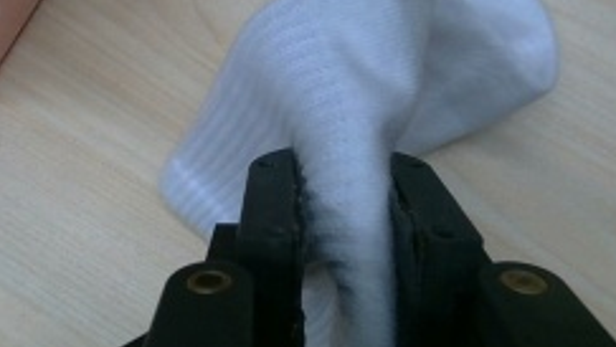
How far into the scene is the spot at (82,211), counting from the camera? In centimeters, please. About 17.6 centimetres.
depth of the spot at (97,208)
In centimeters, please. 17.6 centimetres from the camera.
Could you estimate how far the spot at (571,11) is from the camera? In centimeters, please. Approximately 17.3 centimetres.
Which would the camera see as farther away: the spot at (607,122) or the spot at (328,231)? the spot at (607,122)
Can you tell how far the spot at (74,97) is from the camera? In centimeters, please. Approximately 17.8 centimetres.
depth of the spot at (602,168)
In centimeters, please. It's about 17.1 centimetres away.
